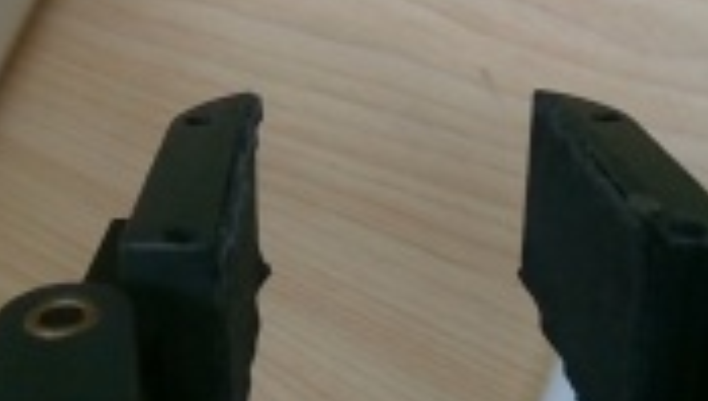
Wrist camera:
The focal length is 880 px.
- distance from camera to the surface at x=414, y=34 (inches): 9.1
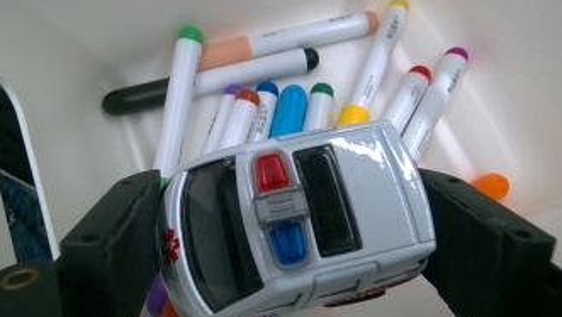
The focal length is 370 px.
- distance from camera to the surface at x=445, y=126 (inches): 9.5
